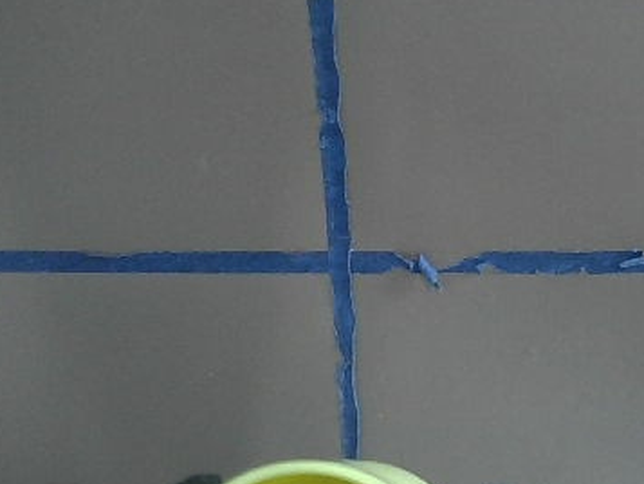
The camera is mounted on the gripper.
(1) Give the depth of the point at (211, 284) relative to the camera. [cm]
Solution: 36.6 cm
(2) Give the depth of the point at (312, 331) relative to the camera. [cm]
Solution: 36.5 cm
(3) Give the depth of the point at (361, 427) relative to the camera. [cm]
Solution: 37.6 cm
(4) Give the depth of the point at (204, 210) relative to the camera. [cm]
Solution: 35.6 cm
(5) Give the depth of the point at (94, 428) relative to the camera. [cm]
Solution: 40.1 cm
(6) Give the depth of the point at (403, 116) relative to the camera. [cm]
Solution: 32.8 cm
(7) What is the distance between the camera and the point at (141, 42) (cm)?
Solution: 33.8 cm
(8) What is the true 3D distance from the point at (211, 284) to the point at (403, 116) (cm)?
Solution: 11.1 cm
